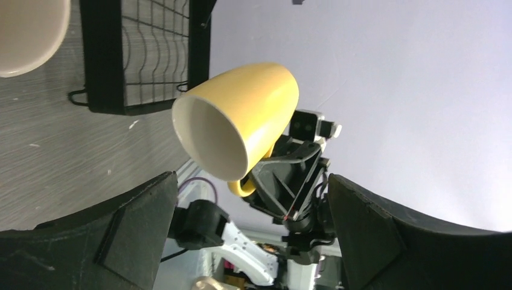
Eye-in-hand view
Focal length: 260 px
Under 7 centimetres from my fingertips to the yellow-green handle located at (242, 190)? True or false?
False
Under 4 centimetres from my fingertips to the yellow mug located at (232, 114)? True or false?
False
